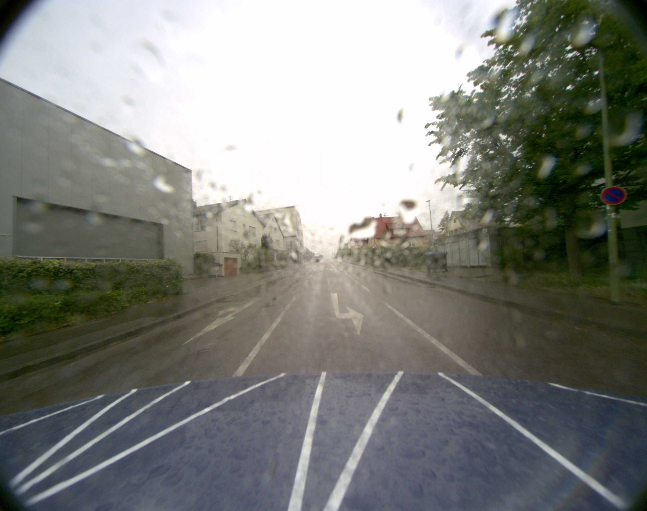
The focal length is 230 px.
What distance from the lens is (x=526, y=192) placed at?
7.19 meters

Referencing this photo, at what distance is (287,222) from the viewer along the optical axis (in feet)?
211

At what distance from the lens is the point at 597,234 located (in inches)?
437

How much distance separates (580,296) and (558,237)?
21.4 ft

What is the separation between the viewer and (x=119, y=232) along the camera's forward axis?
1673cm

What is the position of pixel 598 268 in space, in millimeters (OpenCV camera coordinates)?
(13118, 498, 10900)

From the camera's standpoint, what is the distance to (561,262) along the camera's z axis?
36.2 feet

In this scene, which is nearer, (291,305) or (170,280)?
(291,305)

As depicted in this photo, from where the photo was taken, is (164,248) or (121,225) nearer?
(121,225)

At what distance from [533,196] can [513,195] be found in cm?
103

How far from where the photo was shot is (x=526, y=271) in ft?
38.6

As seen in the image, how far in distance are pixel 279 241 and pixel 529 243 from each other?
47.3 meters

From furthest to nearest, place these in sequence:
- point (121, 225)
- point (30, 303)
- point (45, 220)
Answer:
point (121, 225)
point (45, 220)
point (30, 303)

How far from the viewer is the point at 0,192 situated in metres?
11.4

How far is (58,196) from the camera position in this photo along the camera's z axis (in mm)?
13381

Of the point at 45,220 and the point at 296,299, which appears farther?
the point at 45,220

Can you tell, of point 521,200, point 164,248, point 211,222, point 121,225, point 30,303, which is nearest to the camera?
point 30,303

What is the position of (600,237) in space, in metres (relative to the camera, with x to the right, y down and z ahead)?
(13.60, -0.99, 11.19)

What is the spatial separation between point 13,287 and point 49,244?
11248 millimetres

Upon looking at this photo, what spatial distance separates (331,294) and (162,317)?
678cm

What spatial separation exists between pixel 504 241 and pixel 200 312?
15.0m

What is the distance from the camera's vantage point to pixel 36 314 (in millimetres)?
5122

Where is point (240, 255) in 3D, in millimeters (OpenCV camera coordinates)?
(-10454, -300, 28164)
